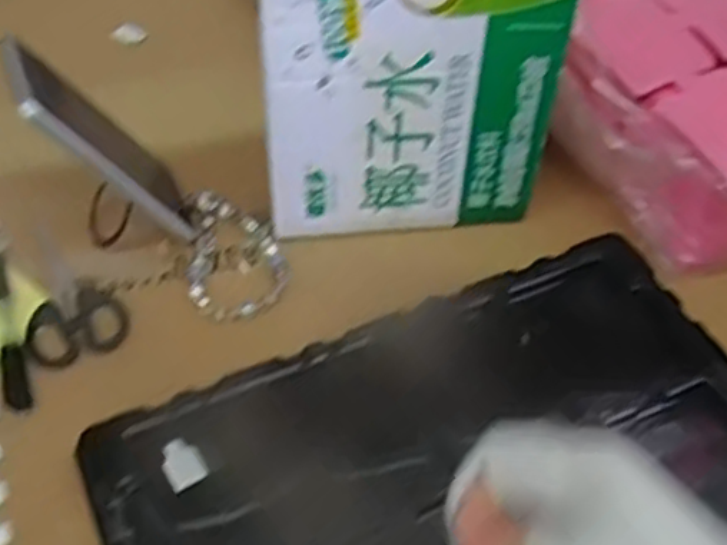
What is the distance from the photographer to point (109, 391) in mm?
545

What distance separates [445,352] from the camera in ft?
1.826

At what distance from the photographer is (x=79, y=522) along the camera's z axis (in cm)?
48.1

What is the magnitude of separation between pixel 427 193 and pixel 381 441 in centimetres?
18.0

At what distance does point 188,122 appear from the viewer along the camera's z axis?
747 millimetres

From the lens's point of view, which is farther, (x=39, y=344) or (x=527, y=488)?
(x=39, y=344)

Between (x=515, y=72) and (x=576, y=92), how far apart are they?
0.075m

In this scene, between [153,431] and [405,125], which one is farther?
[405,125]

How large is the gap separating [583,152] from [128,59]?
0.390 m

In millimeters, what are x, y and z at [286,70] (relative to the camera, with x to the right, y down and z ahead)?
(-45, -118, 526)

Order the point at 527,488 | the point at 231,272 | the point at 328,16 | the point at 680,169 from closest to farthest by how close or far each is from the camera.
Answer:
1. the point at 527,488
2. the point at 328,16
3. the point at 680,169
4. the point at 231,272

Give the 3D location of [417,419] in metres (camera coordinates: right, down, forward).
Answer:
(0.032, 0.087, 0.539)

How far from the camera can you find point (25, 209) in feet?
2.067

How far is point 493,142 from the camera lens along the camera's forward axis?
59.4 cm

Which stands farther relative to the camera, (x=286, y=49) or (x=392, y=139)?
(x=392, y=139)

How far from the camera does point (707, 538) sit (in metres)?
0.358

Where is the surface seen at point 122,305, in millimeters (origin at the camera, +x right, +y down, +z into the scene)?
(-158, 22, 596)

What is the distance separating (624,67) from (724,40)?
79mm

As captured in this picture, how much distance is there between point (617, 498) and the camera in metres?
0.361

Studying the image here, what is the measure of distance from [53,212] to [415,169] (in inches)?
10.09

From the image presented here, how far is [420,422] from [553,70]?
227 millimetres

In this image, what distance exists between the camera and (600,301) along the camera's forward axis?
1.885ft

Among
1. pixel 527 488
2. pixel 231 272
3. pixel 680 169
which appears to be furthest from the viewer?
pixel 231 272
